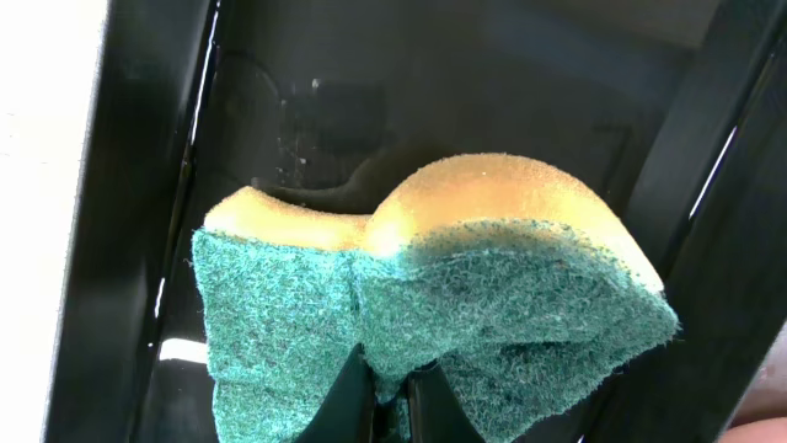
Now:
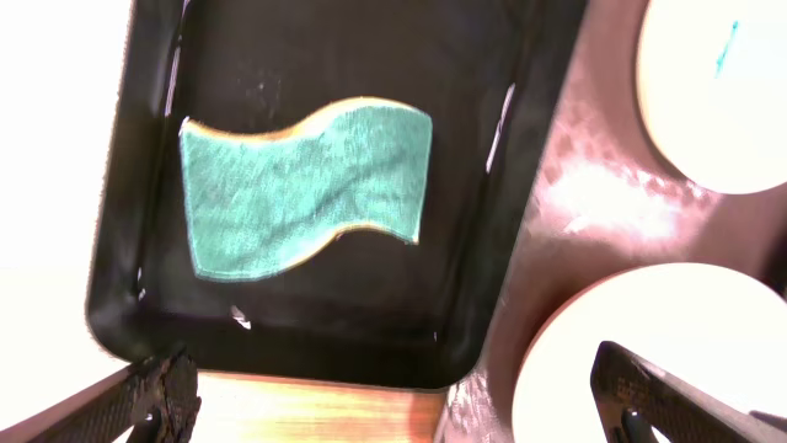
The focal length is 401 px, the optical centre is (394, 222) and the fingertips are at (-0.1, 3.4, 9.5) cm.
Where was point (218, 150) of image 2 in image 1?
[257, 266]
